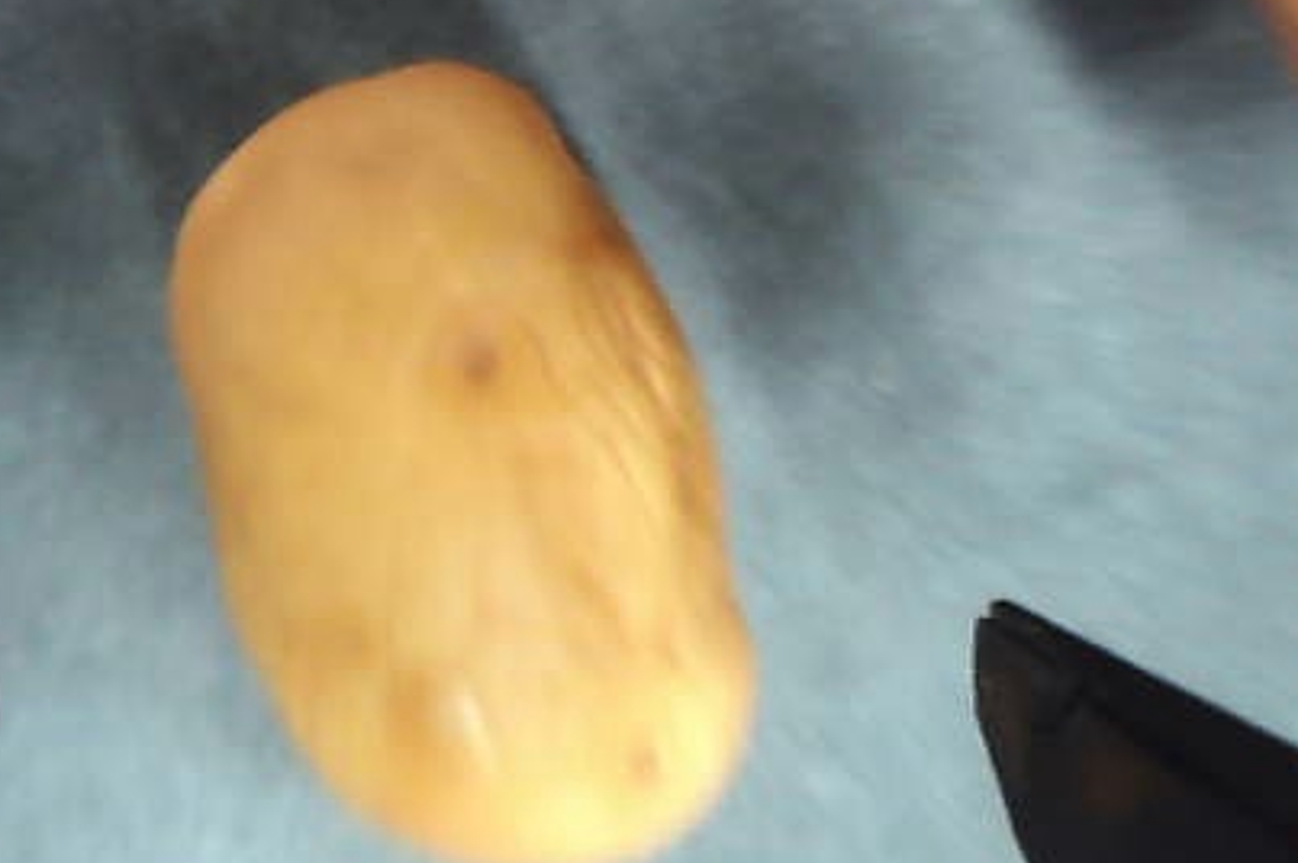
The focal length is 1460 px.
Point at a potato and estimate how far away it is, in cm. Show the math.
Location: (458, 465)
Edge pixels: (213, 528), (708, 428)
Size in pixels = sqrt((708 - 213)^2 + (528 - 428)^2) = 505 px
Real size ≈ 5.3 cm
Distance from the camera = focal length * real size / size in pixels = 1460 * 5.3 / 505 = 15.3 cm
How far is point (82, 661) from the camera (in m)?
0.19
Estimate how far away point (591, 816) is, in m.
0.14
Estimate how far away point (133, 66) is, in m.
0.19
